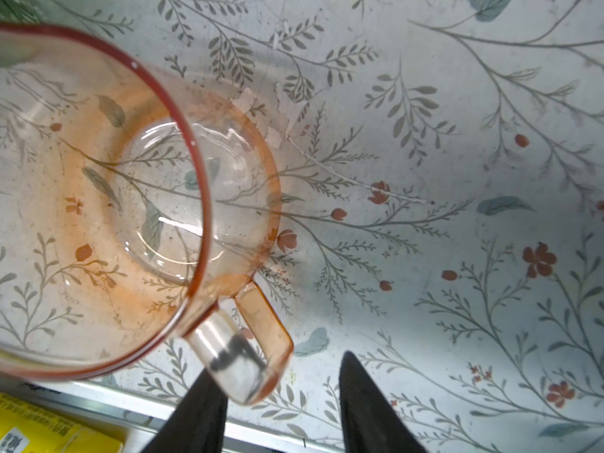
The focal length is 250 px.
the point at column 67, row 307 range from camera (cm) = 14.0
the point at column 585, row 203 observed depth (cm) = 15.2
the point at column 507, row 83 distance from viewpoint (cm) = 14.2
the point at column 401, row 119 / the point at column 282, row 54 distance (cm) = 7.2
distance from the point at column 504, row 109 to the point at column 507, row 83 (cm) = 1.2
